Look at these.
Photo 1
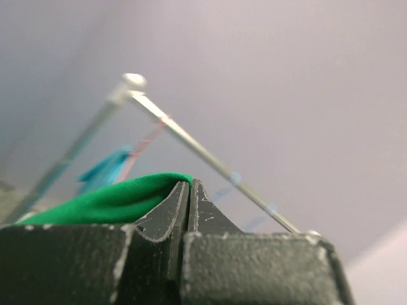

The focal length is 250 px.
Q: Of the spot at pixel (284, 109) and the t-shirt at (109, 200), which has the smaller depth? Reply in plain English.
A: Checking the spot at pixel (284, 109) against the t-shirt at (109, 200), the one with less depth is the t-shirt at (109, 200).
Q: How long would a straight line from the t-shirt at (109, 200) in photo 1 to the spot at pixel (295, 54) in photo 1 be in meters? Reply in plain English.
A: The 3D distance between the t-shirt at (109, 200) in photo 1 and the spot at pixel (295, 54) in photo 1 comes to 0.701 meters.
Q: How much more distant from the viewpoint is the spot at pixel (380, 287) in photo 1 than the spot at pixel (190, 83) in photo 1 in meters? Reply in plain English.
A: With the spot at pixel (190, 83) in photo 1 set to zero depth, the spot at pixel (380, 287) in photo 1 sits at 0.168 meters.
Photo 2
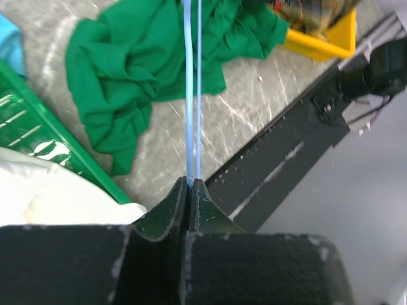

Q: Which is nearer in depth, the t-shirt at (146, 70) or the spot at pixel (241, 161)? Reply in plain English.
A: Of the t-shirt at (146, 70) and the spot at pixel (241, 161), the shallower in depth is the t-shirt at (146, 70).
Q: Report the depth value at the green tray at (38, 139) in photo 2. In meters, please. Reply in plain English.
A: The distance from the camera to the green tray at (38, 139) in photo 2 is 0.324 meters.
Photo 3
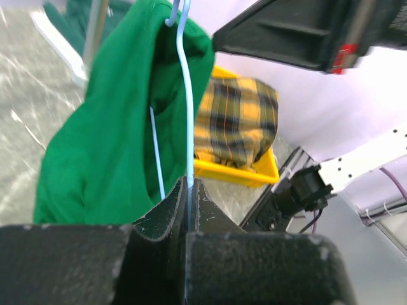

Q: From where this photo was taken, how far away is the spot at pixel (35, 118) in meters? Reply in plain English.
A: The range from the camera to the spot at pixel (35, 118) is 0.438 meters.
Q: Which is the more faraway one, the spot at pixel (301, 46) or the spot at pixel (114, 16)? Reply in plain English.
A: In terms of distance to the camera, between the spot at pixel (301, 46) and the spot at pixel (114, 16) the larger belongs to the spot at pixel (114, 16).
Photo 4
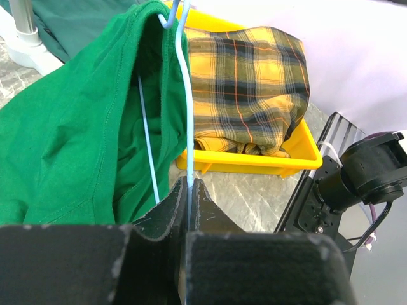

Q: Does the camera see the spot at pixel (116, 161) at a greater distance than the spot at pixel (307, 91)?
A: No
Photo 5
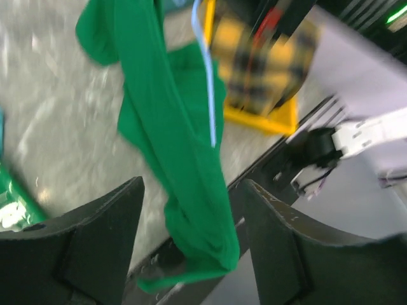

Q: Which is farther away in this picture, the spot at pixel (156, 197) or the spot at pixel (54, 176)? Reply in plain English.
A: Checking the spot at pixel (156, 197) against the spot at pixel (54, 176), the farther from the camera turns out to be the spot at pixel (156, 197).
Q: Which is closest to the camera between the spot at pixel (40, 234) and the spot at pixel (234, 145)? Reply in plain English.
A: Of the two, the spot at pixel (40, 234) and the spot at pixel (234, 145), the one nearest the camera is the spot at pixel (40, 234).
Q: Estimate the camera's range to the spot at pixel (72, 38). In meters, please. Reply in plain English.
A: In camera coordinates, the spot at pixel (72, 38) has a depth of 0.463 meters.
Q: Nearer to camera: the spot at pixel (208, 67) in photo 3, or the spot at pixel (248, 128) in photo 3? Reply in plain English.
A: Looking at the spot at pixel (208, 67) in photo 3 and the spot at pixel (248, 128) in photo 3, the camera sits closer to the spot at pixel (208, 67) in photo 3.
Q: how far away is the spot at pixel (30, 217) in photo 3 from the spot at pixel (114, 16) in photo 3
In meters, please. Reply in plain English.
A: The segment joining the spot at pixel (114, 16) in photo 3 and the spot at pixel (30, 217) in photo 3 has a length of 0.596 meters.
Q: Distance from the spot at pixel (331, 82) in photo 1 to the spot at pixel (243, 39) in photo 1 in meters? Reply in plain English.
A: The Euclidean distance from the spot at pixel (243, 39) in photo 1 to the spot at pixel (331, 82) in photo 1 measures 0.294 meters.
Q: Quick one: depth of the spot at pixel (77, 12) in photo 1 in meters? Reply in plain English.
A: The camera sees the spot at pixel (77, 12) in photo 1 at a depth of 0.556 meters.
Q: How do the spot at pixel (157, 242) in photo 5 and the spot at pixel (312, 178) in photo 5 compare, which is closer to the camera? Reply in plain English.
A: Depth-wise, of the spot at pixel (157, 242) in photo 5 and the spot at pixel (312, 178) in photo 5, the nearer is the spot at pixel (157, 242) in photo 5.
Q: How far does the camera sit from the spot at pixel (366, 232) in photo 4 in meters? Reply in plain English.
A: Measured from the camera, the spot at pixel (366, 232) in photo 4 is 0.367 meters away.
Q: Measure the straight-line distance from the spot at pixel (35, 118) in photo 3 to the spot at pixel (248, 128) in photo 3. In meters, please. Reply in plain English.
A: The distance separating the spot at pixel (35, 118) in photo 3 and the spot at pixel (248, 128) in photo 3 is roughly 0.459 meters.
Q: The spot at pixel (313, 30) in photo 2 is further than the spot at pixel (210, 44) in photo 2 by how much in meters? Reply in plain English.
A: The difference in camera distance, the spot at pixel (313, 30) in photo 2 minus the spot at pixel (210, 44) in photo 2, is 0.080 meters.
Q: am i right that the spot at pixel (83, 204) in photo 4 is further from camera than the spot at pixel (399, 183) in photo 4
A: No
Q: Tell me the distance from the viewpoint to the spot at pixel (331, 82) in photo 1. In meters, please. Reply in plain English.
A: The spot at pixel (331, 82) in photo 1 is at a depth of 0.734 meters.
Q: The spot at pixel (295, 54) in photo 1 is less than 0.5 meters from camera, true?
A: No
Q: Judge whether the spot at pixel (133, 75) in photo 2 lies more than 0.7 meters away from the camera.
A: No
